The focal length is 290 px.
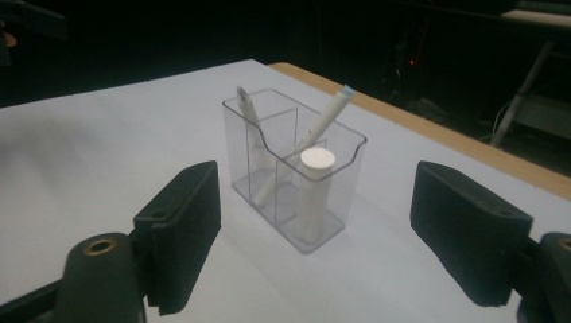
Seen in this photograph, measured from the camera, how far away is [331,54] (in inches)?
72.63

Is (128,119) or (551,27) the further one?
(551,27)

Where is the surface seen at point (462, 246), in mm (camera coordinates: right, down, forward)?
(47, 23, 76)

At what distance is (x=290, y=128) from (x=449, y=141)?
31.5 cm

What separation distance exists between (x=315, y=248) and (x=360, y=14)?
174.2cm

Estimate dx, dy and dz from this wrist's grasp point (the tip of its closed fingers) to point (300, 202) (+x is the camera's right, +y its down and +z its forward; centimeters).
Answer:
(0.3, 2.6, 11.7)

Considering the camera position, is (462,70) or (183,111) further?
(462,70)

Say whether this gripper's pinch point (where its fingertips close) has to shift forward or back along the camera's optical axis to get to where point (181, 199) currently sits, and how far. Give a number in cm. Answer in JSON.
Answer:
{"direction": "back", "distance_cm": 4.0}

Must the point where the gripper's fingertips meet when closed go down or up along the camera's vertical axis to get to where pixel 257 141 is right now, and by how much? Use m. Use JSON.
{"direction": "up", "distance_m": 0.023}

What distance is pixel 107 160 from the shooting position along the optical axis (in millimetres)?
359

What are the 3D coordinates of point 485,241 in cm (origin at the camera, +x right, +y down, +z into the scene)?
(4.8, 1.9, 6.9)

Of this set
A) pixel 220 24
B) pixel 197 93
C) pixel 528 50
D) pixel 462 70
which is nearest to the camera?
pixel 197 93

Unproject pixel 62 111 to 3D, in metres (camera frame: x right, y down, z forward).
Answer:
(-0.349, -0.079, 0.454)

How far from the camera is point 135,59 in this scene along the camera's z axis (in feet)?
2.058

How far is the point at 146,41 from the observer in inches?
25.15

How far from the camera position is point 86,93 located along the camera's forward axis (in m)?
0.509

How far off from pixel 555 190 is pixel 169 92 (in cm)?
60.3

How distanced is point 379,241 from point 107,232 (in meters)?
0.255

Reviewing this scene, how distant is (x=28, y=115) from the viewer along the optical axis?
438 millimetres

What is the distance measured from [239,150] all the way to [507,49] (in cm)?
173.0

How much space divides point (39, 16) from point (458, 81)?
6.369ft

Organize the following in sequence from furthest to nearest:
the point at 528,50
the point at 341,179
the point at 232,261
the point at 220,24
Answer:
1. the point at 528,50
2. the point at 220,24
3. the point at 232,261
4. the point at 341,179

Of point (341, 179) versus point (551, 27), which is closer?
point (341, 179)

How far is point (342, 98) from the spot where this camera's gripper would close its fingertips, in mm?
141

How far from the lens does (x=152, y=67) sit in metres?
0.664

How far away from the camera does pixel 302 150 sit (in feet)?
0.841

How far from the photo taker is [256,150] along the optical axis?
0.255 meters
